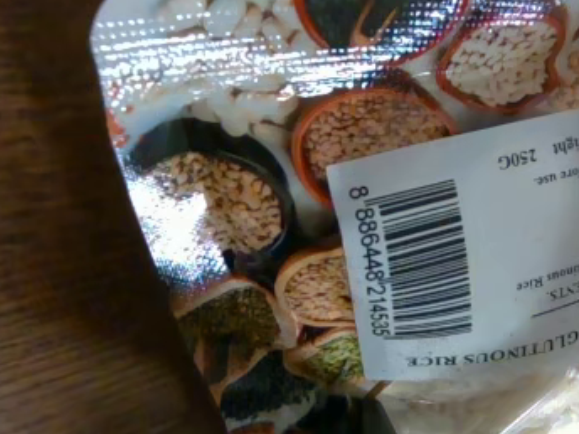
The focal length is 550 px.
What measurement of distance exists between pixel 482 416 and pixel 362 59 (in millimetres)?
67

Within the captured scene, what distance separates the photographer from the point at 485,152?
78 mm

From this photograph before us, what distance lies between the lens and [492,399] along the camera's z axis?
0.095 m

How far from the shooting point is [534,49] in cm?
7.9

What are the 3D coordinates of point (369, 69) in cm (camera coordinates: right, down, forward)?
(1.1, -2.0, 7.5)

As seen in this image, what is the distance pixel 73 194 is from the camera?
7.6cm

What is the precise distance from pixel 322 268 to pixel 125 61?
0.037 m

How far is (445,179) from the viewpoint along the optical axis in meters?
0.078

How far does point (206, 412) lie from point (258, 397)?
0.033 ft

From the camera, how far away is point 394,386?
8.8 cm

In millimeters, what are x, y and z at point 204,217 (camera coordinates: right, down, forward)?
(-11, 0, 77)

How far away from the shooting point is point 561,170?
0.264ft

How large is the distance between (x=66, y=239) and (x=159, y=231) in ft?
0.039

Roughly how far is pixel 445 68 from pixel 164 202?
0.043 meters

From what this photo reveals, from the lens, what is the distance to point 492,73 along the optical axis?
7.8 cm

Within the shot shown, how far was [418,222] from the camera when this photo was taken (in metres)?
0.078

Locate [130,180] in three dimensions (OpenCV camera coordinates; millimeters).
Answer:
(-20, -5, 75)

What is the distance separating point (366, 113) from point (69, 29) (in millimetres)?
39
